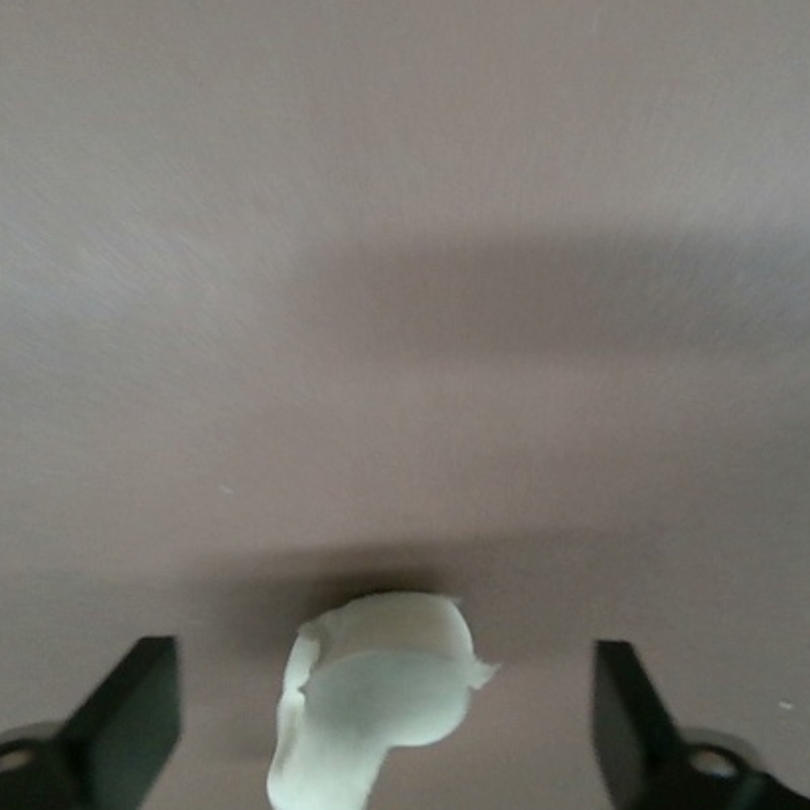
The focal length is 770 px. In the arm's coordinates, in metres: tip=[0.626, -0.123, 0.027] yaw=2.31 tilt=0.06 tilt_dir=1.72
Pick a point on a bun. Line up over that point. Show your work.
Bun: at (378, 712)
Where the gripper would land: (384, 686)
Error right in the picture ≈ -0.002 m
Error up in the picture ≈ -0.006 m
Picture right, in the arm's axes = (cos(yaw), sin(yaw)) = (cos(2.31), sin(2.31)) = (-0.674, 0.739)
Picture up, in the arm's axes = (-sin(yaw), cos(yaw)) = (-0.739, -0.674)
Move = error right × picture right + error up × picture up = -0.002 × (-0.674, 0.739) + (-0.006) × (-0.739, -0.674) = (0.006, 0.003) m
Target = tip + move = (0.626, -0.123) + (0.006, 0.003) = (0.632, -0.120) m
Distance to move = √(0.006² + 0.003²) = 0.007 m
Lined up before moving (within 0.02 m)? 0.007 < 0.02, so yes
